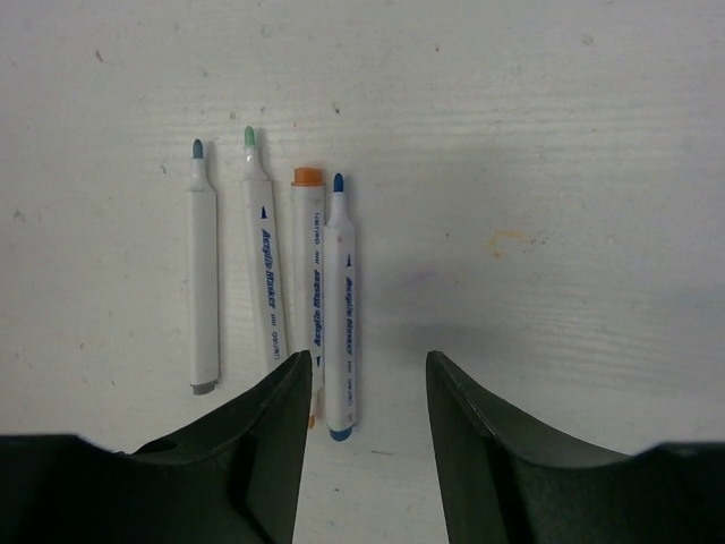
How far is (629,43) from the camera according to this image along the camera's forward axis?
144 mm

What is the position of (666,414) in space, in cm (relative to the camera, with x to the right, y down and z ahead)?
(11.2, 5.1, 16.8)

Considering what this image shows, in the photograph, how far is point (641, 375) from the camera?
6.56 inches

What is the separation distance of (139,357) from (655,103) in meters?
0.239

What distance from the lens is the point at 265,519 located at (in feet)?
0.287

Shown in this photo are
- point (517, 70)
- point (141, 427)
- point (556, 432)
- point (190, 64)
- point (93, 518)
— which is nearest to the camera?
point (93, 518)

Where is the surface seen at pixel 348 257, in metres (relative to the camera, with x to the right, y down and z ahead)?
(-0.009, -0.008, 0.176)

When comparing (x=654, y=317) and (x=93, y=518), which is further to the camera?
(x=654, y=317)

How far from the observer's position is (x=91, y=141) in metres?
0.194

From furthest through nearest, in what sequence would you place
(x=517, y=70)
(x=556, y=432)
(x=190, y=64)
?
1. (x=190, y=64)
2. (x=517, y=70)
3. (x=556, y=432)

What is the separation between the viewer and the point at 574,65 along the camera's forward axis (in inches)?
5.85

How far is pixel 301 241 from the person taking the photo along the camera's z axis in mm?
173

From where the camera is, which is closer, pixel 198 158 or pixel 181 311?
pixel 198 158

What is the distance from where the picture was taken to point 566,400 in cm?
17.5

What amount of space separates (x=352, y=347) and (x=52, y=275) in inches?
6.09

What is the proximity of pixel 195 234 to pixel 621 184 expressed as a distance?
16.4 centimetres

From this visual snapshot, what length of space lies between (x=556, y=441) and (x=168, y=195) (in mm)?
179

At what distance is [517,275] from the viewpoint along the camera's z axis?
16.8 centimetres

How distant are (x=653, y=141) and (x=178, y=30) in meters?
0.181

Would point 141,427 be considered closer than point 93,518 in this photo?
No

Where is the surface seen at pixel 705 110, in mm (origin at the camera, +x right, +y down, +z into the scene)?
(109, -55, 144)

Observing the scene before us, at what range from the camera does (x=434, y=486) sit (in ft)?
0.644

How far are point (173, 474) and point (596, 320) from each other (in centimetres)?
15.6
